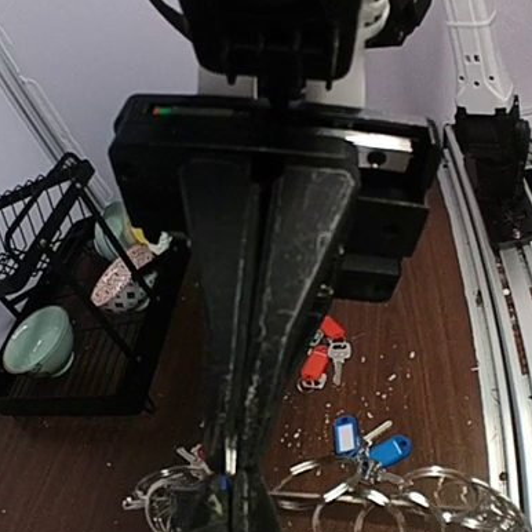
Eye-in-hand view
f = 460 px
Q1. How far is the blue tag @ (394, 448) laterally from where the fingertips are, in mm? Tell me briefly.
A1. About 147 millimeters to the right, I think.

Q2. How far is the blue-tagged key @ (348, 437) laterally from where the fingertips are, in mm? Tell me briefly.
A2. About 108 millimeters to the right, I think.

Q3. How much farther forward along the gripper's axis is the blue tag @ (394, 448) than the fingertips, in mm? Tell me briefly.
A3. About 209 millimeters, forward only.

Q4. The blue-tagged key @ (348, 437) — how far ahead of the fingertips along the approach axis, in mm? Tell me briefly.
A4. Approx. 235 millimeters.

